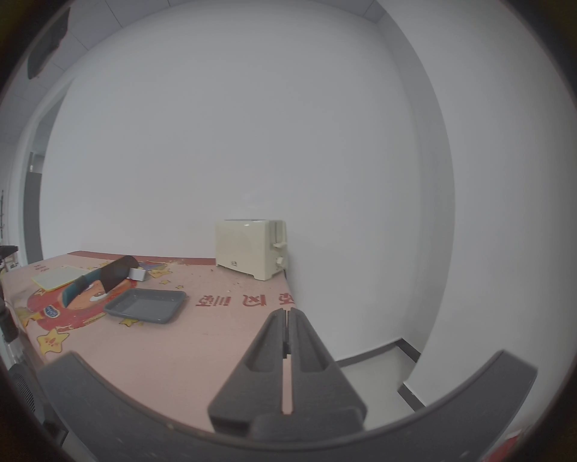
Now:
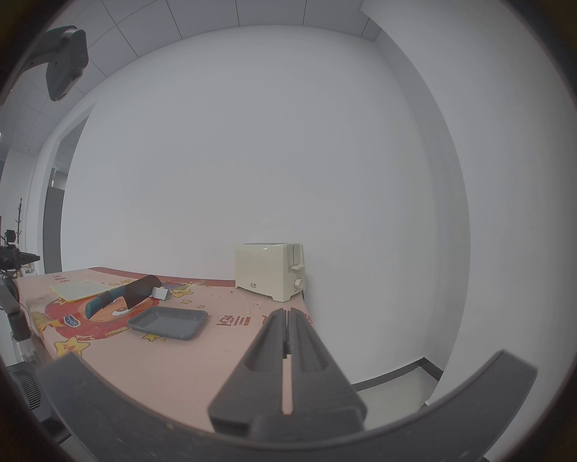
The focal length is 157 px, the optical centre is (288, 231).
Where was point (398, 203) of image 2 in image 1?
[384, 185]
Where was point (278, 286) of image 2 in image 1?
[259, 264]
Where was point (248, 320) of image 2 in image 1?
[228, 300]
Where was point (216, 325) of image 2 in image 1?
[195, 306]
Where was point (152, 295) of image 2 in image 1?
[130, 277]
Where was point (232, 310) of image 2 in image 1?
[212, 290]
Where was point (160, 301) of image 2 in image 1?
[138, 283]
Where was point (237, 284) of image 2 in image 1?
[218, 262]
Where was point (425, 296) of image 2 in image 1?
[404, 279]
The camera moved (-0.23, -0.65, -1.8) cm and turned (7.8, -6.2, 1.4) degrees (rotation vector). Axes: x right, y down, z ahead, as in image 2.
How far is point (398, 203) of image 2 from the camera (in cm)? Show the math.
Match in image 1: (384, 185)
Lens distortion: too large to triangulate
Depth ~ 70.1 cm
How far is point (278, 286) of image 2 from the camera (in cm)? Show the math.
Match in image 1: (259, 264)
Lens distortion: small
Without the rotation = (259, 264) rotated by (-7.8, 6.2, -1.4) degrees = (277, 287)
Disparity in x = 277 - 278 = -1 px, too small to triangulate
Depth ~ 41.7 cm
